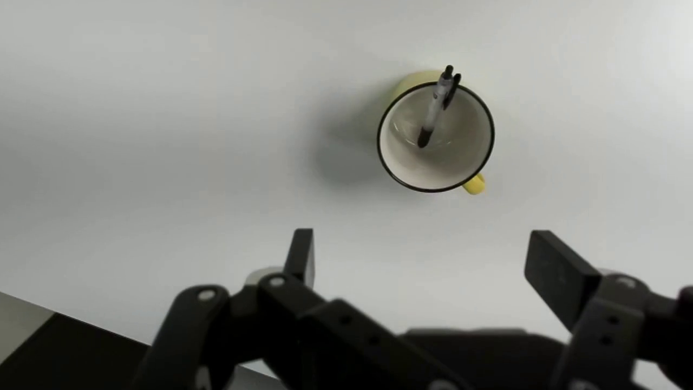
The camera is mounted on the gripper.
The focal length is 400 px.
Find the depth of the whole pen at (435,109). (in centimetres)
approximately 33.2 centimetres

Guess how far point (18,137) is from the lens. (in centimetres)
approximately 48.6 centimetres

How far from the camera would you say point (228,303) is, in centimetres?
approximately 11.0 centimetres

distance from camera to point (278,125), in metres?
approximately 0.434 metres

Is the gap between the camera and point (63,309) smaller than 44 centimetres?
no

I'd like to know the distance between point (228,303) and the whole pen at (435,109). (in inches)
approximately 10.5 inches

